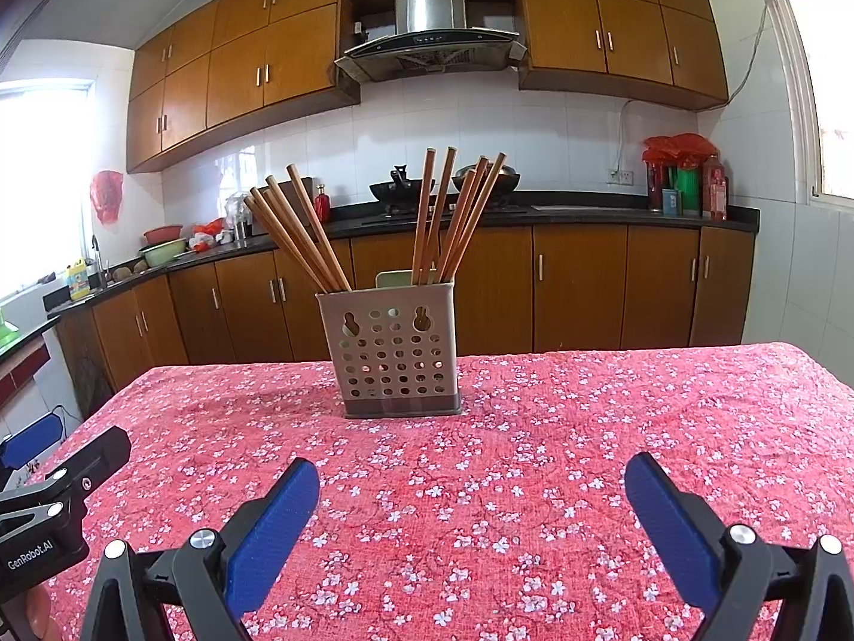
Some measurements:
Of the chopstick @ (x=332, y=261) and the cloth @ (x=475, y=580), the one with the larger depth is the chopstick.
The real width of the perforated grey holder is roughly 13 cm.
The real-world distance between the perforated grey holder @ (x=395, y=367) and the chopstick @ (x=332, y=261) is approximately 12 cm.
